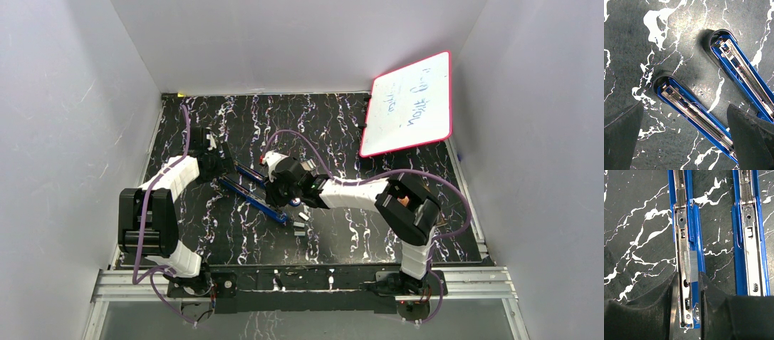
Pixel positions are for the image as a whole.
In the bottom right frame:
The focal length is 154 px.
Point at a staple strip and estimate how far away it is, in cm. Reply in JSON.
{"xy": [690, 266], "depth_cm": 16.2}
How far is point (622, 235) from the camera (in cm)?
22.3
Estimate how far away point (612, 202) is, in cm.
22.6
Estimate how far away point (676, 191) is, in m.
0.176
